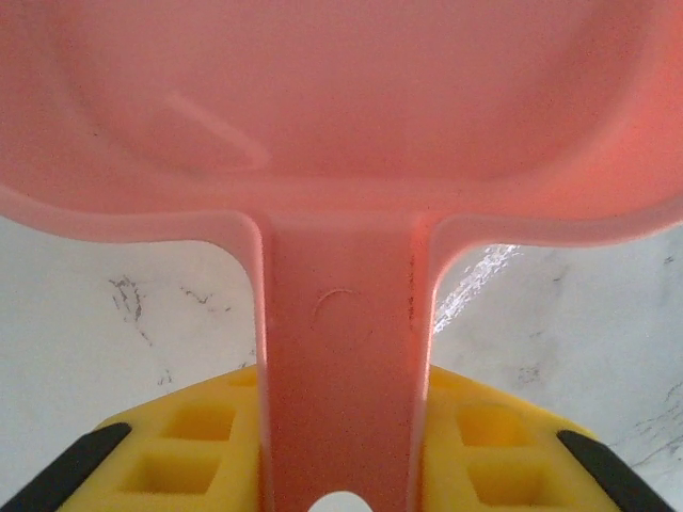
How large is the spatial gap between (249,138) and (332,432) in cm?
6.7

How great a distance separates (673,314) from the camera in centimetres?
12.0

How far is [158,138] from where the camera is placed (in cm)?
9.6

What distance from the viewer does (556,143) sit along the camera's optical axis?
100mm

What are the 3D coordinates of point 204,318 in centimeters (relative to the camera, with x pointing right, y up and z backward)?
(-3.8, -1.8, -11.8)

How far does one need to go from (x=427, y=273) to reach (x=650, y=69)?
81mm

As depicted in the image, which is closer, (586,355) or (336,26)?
(336,26)

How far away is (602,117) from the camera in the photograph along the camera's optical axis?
9.7cm

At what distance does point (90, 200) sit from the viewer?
0.07m

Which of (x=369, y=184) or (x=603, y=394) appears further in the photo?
(x=603, y=394)

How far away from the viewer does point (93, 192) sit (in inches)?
3.01

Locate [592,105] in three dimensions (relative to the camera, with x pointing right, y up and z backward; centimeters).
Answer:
(5.9, 3.5, -9.7)

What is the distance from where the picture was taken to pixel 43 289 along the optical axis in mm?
114

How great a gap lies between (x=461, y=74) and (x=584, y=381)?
99 mm

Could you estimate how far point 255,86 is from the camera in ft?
0.31

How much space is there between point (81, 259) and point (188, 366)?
42 millimetres

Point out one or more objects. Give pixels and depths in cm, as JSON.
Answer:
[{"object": "pink dustpan", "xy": [342, 118], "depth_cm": 9.8}]

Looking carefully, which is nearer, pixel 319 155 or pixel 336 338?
pixel 336 338
